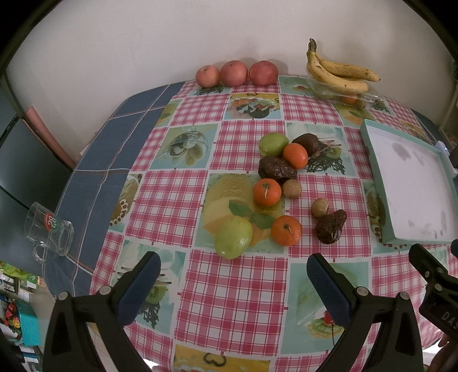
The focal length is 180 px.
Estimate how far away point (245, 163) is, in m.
0.271
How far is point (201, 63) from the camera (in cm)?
42.1
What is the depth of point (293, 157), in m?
0.229
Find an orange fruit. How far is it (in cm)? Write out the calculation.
Location: (286, 229)
Opposite edges: (280, 244), (293, 216)
Apparent size = √((293 - 280)² + (244 - 216)²) = 31 px
Real size ≈ 3.4 cm
Distance = focal length · real size / apparent size = 180 · 3.4 / 31 = 19.7 cm
